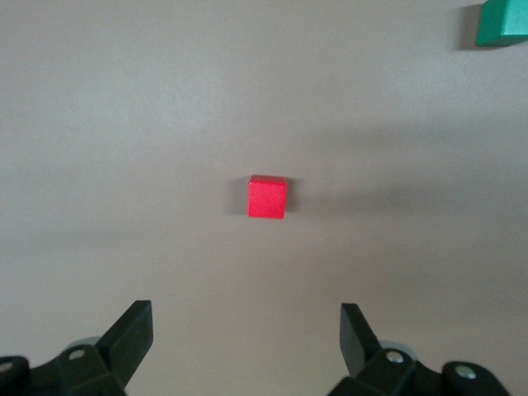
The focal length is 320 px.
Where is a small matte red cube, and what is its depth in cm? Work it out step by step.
Pixel: (266, 190)
Edges: (265, 217), (268, 176)
Span in pixels = √((268 − 265)² + (217 − 176)²) = 41 px
Real span ≈ 5.8 cm
Depth = focal length × real span / span in pixels = 320 × 5.8 / 41 = 45.3 cm
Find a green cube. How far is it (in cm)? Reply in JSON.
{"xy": [503, 28], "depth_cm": 36.8}
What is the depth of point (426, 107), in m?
0.435
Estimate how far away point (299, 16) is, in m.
0.412
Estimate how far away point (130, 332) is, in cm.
12.7
